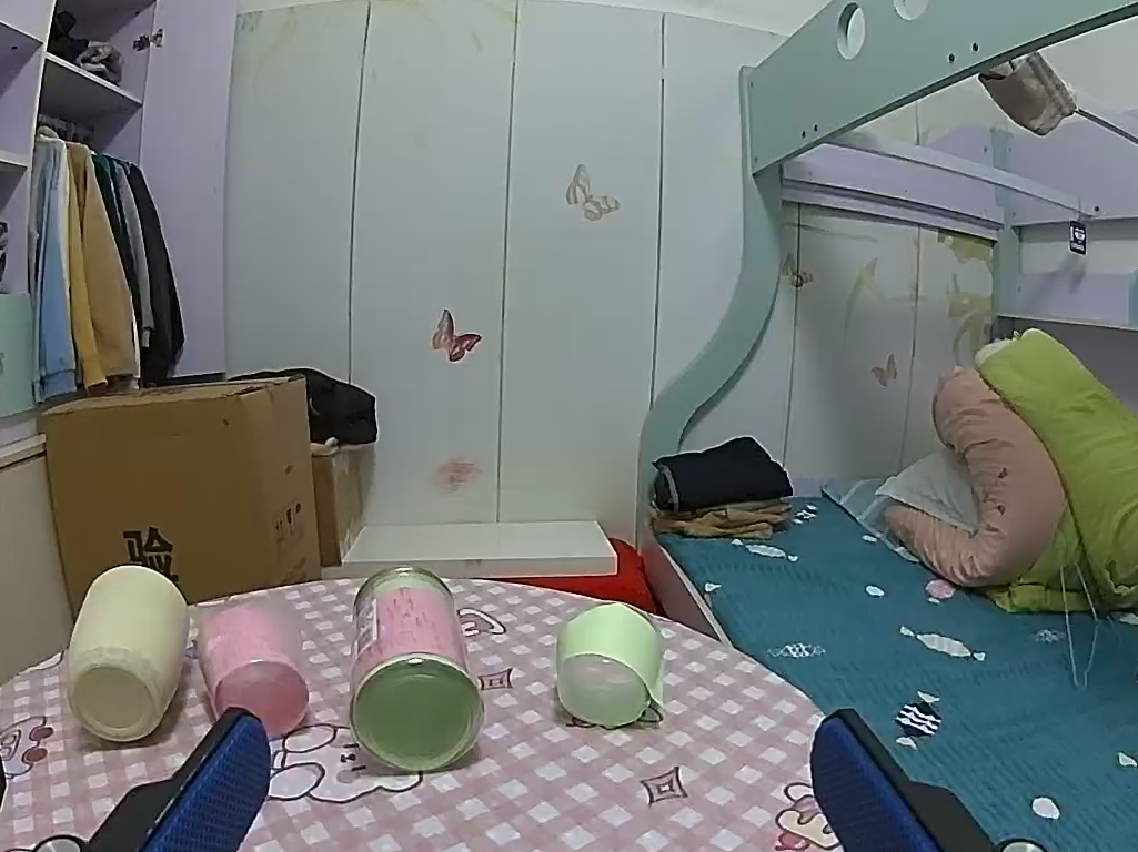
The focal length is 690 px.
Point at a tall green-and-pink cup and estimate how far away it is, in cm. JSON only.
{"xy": [413, 669], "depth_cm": 31.8}
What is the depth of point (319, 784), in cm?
31.9
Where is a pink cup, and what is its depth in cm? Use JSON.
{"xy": [252, 658], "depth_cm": 33.8}
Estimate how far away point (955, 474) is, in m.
1.349
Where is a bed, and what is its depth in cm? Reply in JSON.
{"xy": [1036, 691], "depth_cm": 83.8}
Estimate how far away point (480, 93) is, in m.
1.491
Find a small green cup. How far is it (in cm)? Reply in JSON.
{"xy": [608, 666], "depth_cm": 36.0}
